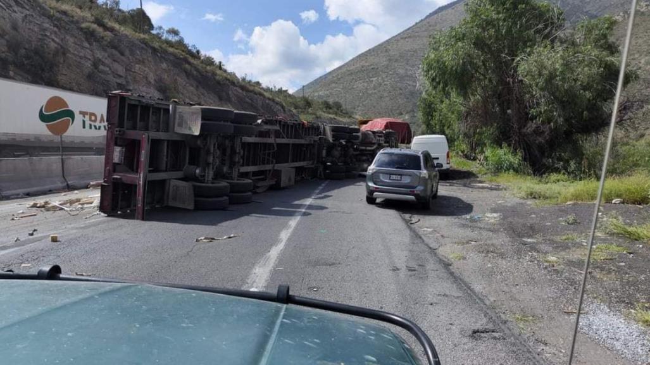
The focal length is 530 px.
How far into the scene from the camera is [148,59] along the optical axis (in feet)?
114

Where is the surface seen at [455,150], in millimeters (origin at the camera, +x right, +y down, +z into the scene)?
(8896, -2202, 36094)

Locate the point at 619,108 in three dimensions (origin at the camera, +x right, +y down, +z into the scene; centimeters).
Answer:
(1214, -305, 2178)

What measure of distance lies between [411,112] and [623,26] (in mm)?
32613

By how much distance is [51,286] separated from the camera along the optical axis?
2420mm

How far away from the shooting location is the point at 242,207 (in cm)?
1287

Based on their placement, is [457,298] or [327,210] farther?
[327,210]

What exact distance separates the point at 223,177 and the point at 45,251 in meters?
6.46

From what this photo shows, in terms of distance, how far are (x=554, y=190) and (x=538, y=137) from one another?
8231 mm

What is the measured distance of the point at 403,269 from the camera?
732cm

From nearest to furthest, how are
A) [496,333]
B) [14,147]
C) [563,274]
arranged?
[496,333]
[563,274]
[14,147]

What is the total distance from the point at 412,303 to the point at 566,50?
19780mm

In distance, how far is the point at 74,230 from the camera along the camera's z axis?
9.01m

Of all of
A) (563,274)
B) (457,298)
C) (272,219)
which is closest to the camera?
(457,298)

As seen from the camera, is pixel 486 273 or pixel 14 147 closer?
pixel 486 273

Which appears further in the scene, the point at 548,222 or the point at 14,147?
the point at 14,147

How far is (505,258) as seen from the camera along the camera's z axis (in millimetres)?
8406

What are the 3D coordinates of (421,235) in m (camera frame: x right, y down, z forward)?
(1.91, 1.05, 10.49)

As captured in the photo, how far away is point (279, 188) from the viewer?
1791 centimetres

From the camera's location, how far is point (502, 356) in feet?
14.7

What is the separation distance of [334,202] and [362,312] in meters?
12.2

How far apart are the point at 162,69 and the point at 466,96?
20.7 m

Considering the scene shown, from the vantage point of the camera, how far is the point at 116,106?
35.2 feet
